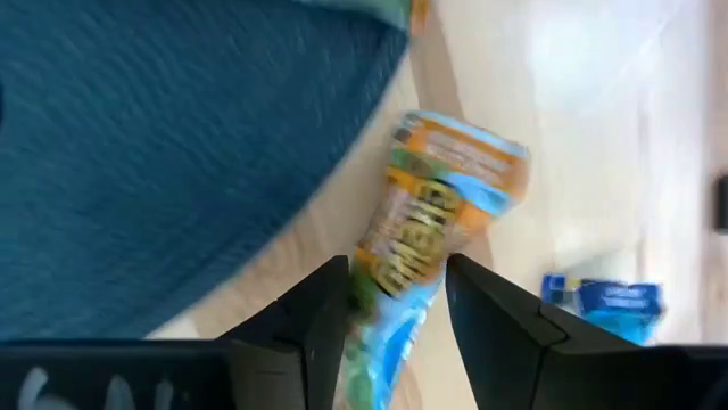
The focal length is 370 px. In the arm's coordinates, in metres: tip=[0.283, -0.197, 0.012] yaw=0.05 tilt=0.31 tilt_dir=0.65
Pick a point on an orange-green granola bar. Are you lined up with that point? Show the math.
Orange-green granola bar: at (438, 222)
Where the gripper would land: (400, 273)
Gap right in the picture ≈ 0.006 m
Gap up in the picture ≈ 0.018 m
Picture right, in the arm's axes = (cos(yaw), sin(yaw)) = (cos(0.05), sin(0.05)) = (0.999, 0.050)
Picture up, in the arm's axes = (-sin(yaw), cos(yaw)) = (-0.050, 0.999)
Move = gap right · picture right + gap up · picture up = 0.006 · (0.999, 0.050) + 0.018 · (-0.050, 0.999) = (0.005, 0.018) m
Goal = tip + move = (0.283, -0.197) + (0.005, 0.018) = (0.288, -0.179) m
Length of the move = √(0.005² + 0.018²) = 0.019 m
Lined up (within 0.02 m)? 0.019 < 0.02, so yes
